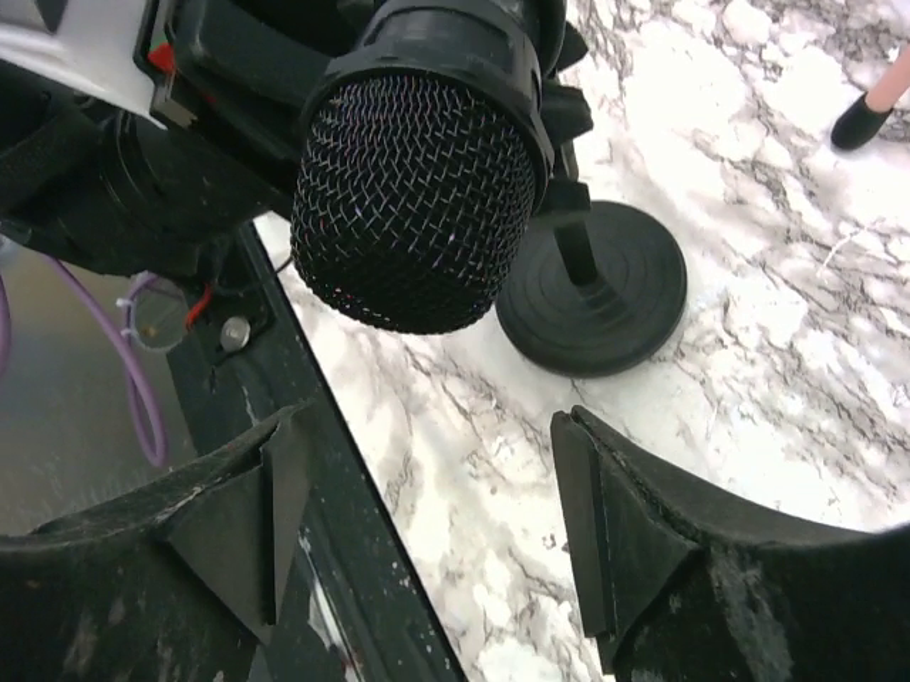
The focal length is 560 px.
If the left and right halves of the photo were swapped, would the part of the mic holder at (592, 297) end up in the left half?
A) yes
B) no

A

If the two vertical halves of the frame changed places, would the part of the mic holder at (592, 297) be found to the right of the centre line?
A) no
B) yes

A

